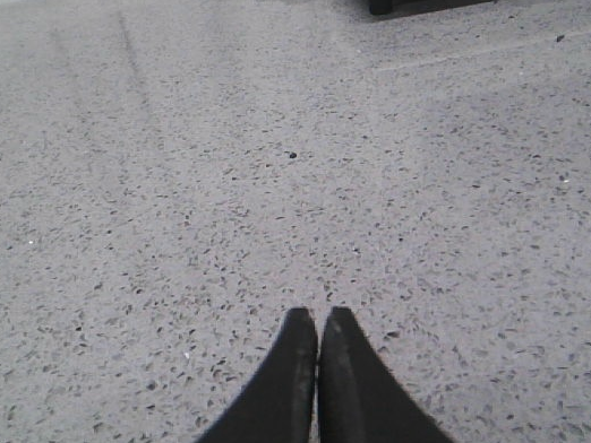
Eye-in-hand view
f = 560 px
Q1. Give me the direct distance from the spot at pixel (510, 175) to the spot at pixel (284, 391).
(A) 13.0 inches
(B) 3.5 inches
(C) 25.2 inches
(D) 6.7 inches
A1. D

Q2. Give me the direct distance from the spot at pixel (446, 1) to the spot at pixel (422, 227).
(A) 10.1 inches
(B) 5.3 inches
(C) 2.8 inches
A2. A

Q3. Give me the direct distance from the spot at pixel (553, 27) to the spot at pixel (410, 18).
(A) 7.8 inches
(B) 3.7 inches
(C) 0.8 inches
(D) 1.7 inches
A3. B

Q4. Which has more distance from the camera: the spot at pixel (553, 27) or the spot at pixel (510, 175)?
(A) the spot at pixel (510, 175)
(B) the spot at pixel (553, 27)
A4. B

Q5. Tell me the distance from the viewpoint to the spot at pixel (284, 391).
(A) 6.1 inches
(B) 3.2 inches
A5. B

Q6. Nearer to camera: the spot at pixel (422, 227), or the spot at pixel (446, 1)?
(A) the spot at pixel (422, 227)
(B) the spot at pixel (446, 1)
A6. A

